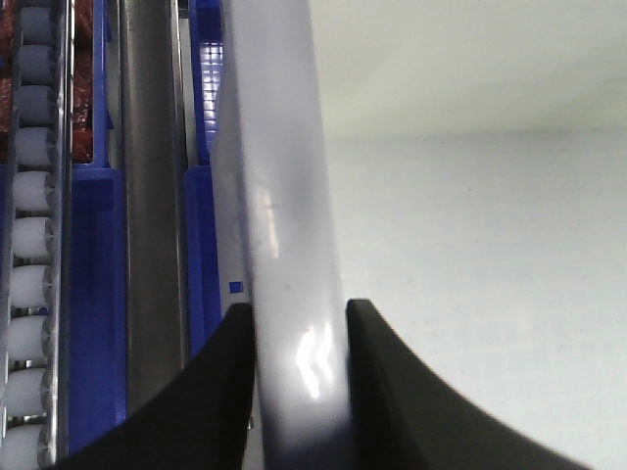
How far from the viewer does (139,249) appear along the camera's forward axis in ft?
1.119

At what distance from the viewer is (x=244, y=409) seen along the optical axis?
97 millimetres

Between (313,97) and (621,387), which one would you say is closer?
(313,97)

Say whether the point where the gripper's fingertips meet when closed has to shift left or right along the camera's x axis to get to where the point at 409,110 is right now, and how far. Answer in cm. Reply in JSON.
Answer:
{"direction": "right", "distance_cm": 6.3}

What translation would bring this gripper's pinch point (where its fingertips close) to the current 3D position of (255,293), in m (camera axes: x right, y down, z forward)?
(-0.010, -0.014, -0.023)

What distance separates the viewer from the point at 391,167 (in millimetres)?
324

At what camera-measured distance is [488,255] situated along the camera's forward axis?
0.318 meters

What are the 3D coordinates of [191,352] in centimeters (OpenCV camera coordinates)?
(-6.7, 8.4, 29.3)

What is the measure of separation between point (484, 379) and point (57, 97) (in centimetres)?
34.7

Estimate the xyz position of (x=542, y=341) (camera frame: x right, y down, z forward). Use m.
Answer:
(0.155, 0.082, 0.315)

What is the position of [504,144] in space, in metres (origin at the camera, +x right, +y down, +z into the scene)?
(0.140, -0.048, 0.339)

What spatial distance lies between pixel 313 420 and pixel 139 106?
0.334 metres

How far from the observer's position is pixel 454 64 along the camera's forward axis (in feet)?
0.799

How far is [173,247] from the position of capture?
33.9 cm

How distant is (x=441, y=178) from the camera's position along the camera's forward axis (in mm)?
325

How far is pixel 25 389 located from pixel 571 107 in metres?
0.378

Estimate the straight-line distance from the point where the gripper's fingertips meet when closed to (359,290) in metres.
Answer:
0.193

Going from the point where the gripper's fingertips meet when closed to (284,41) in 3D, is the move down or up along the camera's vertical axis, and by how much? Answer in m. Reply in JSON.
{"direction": "up", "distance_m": 0.069}

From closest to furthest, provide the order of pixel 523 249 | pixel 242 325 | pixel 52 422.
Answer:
1. pixel 242 325
2. pixel 52 422
3. pixel 523 249

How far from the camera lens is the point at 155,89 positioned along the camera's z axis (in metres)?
0.378

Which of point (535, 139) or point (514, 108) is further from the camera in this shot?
point (535, 139)

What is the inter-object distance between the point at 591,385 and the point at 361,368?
11.48 inches

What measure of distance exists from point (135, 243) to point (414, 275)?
0.635 feet

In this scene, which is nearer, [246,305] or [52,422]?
[246,305]

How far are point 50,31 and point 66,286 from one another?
0.192 metres

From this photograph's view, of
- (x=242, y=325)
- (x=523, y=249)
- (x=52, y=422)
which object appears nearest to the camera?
(x=242, y=325)

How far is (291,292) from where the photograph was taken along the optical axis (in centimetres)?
9.9
